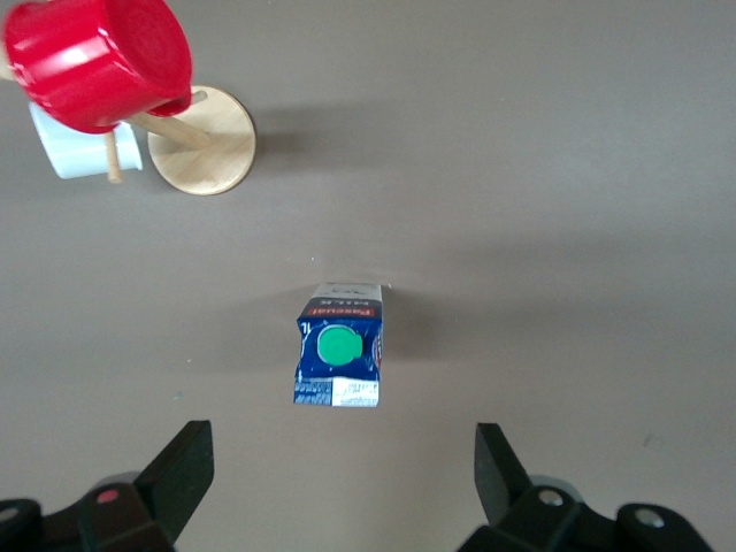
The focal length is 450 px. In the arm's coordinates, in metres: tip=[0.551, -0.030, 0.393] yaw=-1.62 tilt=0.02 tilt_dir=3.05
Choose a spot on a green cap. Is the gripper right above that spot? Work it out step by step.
Green cap: pixel (338, 344)
Going straight down, the gripper lands at: (359, 327)
Gap right in the picture ~ -0.017 m
Gap up in the picture ~ -0.012 m
Picture right, in the arm's axes = (cos(yaw), sin(yaw)) = (cos(-1.62), sin(-1.62)) = (-0.049, -0.999)
Picture up, in the arm's axes = (-sin(yaw), cos(yaw)) = (0.999, -0.049)
Move = gap right * picture right + gap up * picture up = -0.017 * (-0.049, -0.999) + (-0.012) * (0.999, -0.049) = (-0.011, 0.018) m
Goal = tip + move = (0.551, -0.030) + (-0.011, 0.018) = (0.540, -0.012) m
Distance to move = sqrt((-0.011)**2 + 0.018**2) = 0.021 m
Lined up (within 0.02 m)? 0.021 >= 0.02, so no
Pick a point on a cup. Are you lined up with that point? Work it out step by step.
Cup: pixel (77, 154)
Going straight down, the gripper lands at: (359, 327)
Gap right in the picture ~ -0.231 m
Gap up in the picture ~ 0.150 m
Picture right, in the arm's axes = (cos(yaw), sin(yaw)) = (cos(-1.62), sin(-1.62)) = (-0.049, -0.999)
Picture up, in the arm's axes = (-sin(yaw), cos(yaw)) = (0.999, -0.049)
Move = gap right * picture right + gap up * picture up = -0.231 * (-0.049, -0.999) + 0.150 * (0.999, -0.049) = (0.161, 0.223) m
Goal = tip + move = (0.551, -0.030) + (0.161, 0.223) = (0.712, 0.193) m
Distance to move = sqrt(0.161**2 + 0.223**2) = 0.275 m
Lined up (within 0.02 m)? 0.275 >= 0.02, so no
